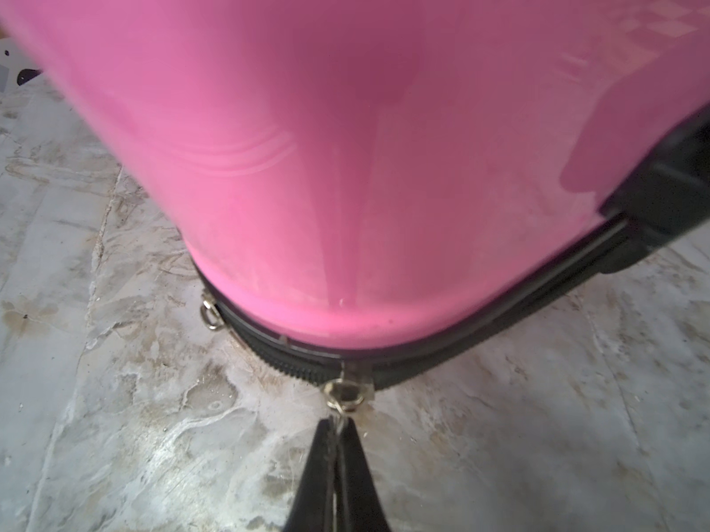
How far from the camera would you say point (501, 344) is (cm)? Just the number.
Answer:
20.0
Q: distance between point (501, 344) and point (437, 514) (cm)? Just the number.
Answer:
9.9
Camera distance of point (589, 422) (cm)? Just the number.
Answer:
17.9
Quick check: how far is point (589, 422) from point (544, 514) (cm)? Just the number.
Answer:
5.4
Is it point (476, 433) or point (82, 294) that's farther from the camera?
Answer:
point (82, 294)
